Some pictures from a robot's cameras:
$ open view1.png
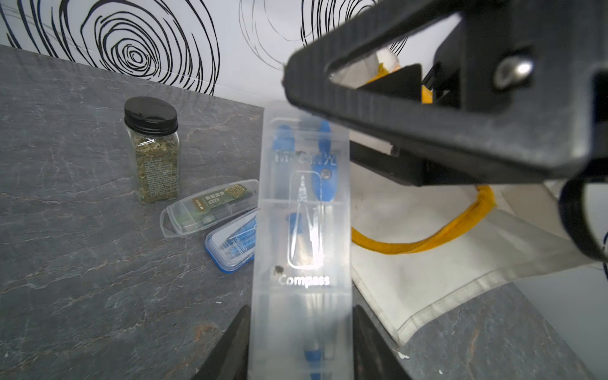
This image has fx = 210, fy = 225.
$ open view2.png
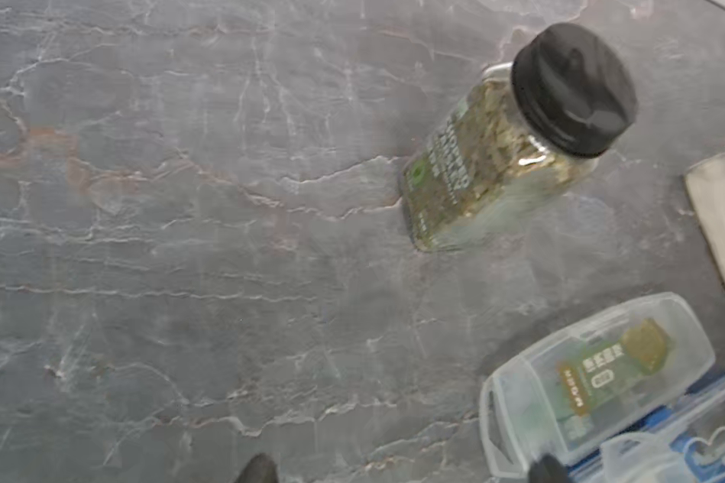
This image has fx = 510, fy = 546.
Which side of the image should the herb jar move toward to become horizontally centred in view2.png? left
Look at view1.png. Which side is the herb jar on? left
